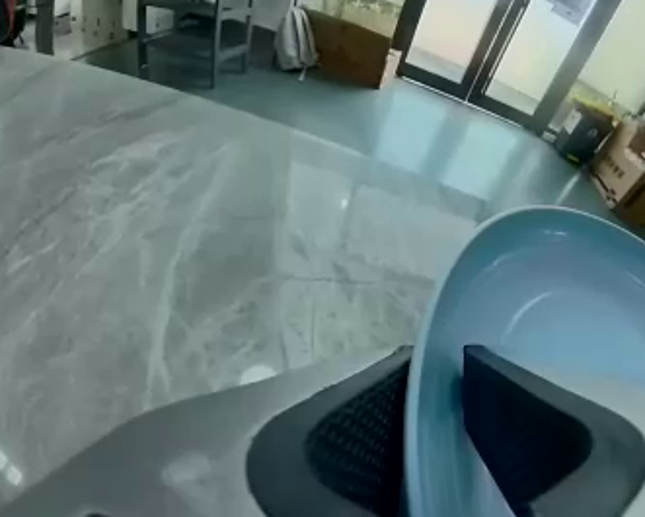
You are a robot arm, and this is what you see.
What's the 3D distance the point at (468, 79) to the point at (607, 157)? No need to be exact. 1.5 m
From the camera, how far is the point at (343, 102)? No need to be exact. 1.8 m
Let me know the depth of the point at (616, 96). No need to be exact. 1.5 m
